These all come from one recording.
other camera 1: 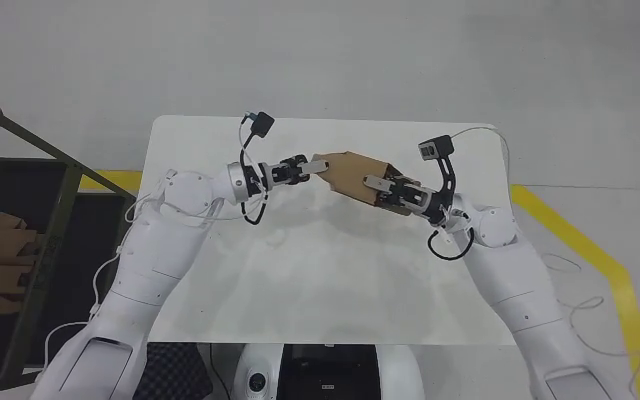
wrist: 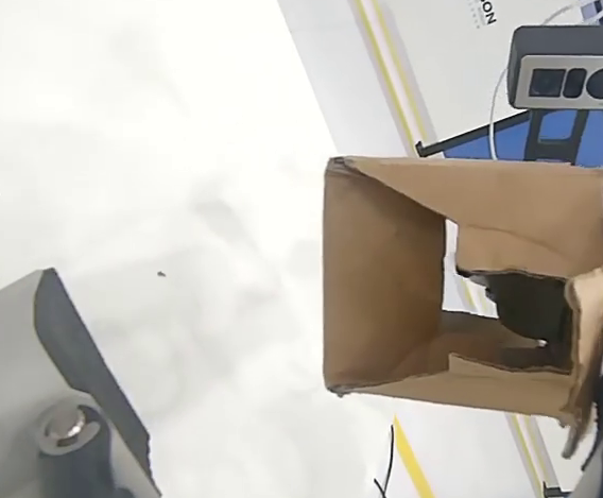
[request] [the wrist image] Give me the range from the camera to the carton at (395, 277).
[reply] I'd estimate 0.5 ft.
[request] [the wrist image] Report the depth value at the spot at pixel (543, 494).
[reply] Depth: 11.1 ft.
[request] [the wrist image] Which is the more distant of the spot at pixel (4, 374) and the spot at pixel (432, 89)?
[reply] The spot at pixel (432, 89) is deeper.
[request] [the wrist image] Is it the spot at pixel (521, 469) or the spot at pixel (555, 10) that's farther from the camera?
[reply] Probably the spot at pixel (521, 469).
